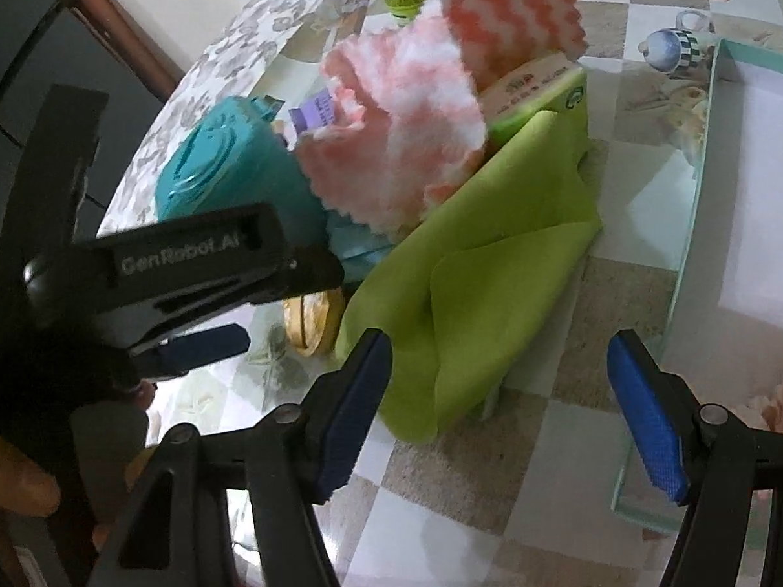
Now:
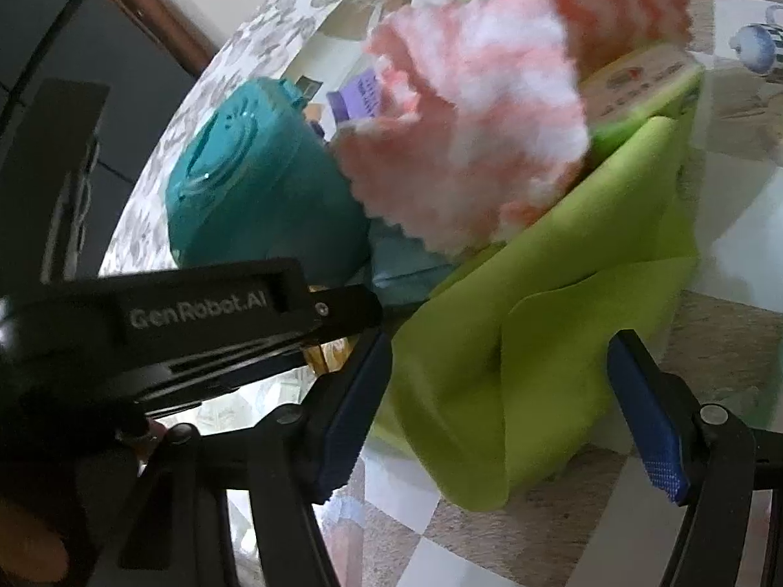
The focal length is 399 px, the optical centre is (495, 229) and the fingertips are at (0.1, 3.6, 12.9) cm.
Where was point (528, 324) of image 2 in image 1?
[450, 279]
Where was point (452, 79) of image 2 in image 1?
[388, 93]
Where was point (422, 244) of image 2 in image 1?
[368, 227]
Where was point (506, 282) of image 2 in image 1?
[430, 246]
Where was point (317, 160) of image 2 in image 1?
[283, 163]
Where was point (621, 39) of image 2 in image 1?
[521, 52]
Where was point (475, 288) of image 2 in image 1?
[407, 253]
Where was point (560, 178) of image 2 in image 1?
[466, 163]
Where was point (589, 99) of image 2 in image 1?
[488, 101]
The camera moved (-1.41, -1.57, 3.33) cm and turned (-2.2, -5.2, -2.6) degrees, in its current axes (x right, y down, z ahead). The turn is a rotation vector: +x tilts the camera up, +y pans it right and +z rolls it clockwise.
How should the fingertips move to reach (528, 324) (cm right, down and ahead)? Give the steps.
Match in image 1: (450, 279)
Lens distortion: small
Corrected for the turn = (450, 279) rotated by (2.2, 5.2, 2.6) degrees = (485, 262)
Parallax in y = 262 - 324 = -62 px
Pixels from centre = 262 - 229 = 33 px
Depth = (focal length * move down - pixels from centre * move ahead) / parallax = (399 * (-1.57) - 33 * 3.33) / (-62) = (-626.43 - 109.89) / (-62) = -736.32 / (-62) = 11.9 cm
Right of the camera = (x - centre x) * depth / focal length = (528 - 495) * 11.9 / 399 = 1.0 cm
Down from the camera = (y - centre y) * depth / focal length = (324 - 229) * 11.9 / 399 = 2.8 cm
From the fingertips = (right, down, depth) - fingertips = (1.0, 2.8, 11.9) - (0.1, 3.6, 12.9) = (0.9, -0.8, -1.0) cm
Between the fingers? yes
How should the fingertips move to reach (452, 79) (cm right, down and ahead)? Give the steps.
Match in image 1: (388, 93)
Lens distortion: too large to triangulate
Estimated depth ≈ 14.1 cm
Right of the camera ≈ -1.6 cm
Down from the camera ≈ -5.6 cm
From the fingertips = (right, down, depth) - fingertips = (-1.6, -5.6, 14.1) - (0.1, 3.6, 12.9) = (-1.7, -9.2, 1.2) cm
Between the fingers? no
